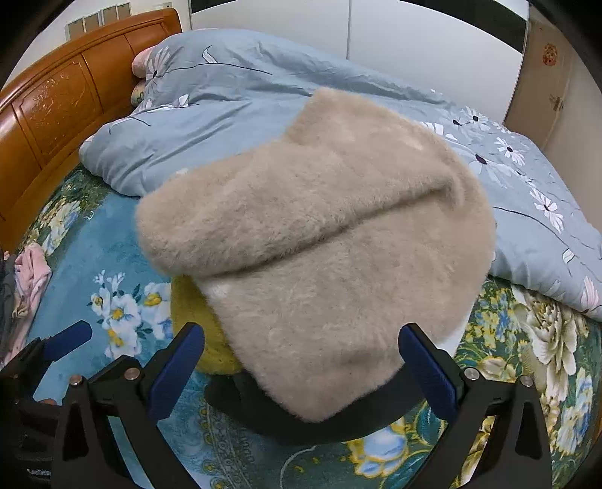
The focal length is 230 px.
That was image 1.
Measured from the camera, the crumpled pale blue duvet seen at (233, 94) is 50 centimeters away.
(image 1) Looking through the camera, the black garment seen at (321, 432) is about 12 centimeters away.
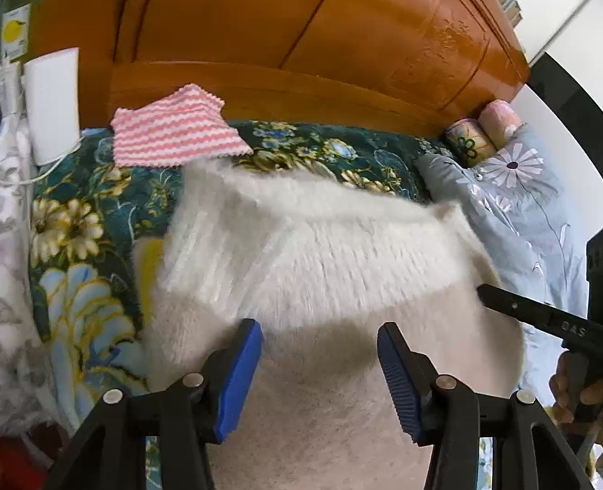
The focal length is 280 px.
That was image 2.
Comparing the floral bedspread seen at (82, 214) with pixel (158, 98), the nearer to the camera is the floral bedspread seen at (82, 214).
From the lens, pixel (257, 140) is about 49 centimeters away.
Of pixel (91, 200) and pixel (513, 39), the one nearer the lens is pixel (91, 200).
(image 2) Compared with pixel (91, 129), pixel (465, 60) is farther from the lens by 29 centimeters.
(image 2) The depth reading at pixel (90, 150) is 31 centimeters.
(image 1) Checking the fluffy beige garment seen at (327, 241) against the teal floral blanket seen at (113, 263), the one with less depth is the fluffy beige garment.
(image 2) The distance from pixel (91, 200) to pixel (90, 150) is 10 centimeters.
